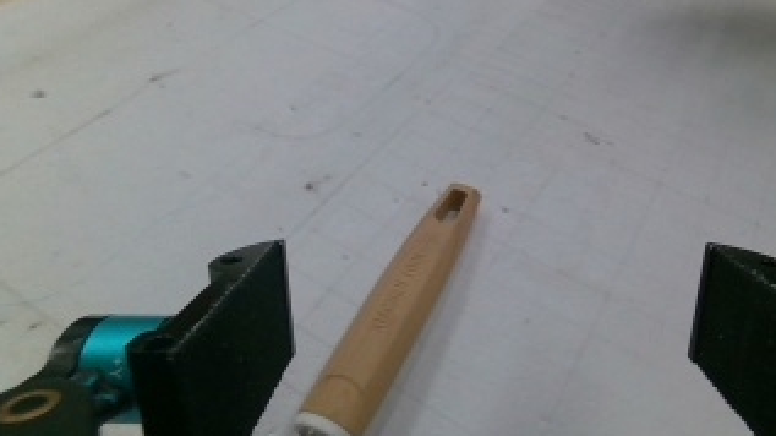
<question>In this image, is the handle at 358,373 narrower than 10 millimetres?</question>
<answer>no</answer>
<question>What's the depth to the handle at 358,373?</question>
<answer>The camera is separated from the handle at 358,373 by 167 millimetres.</answer>
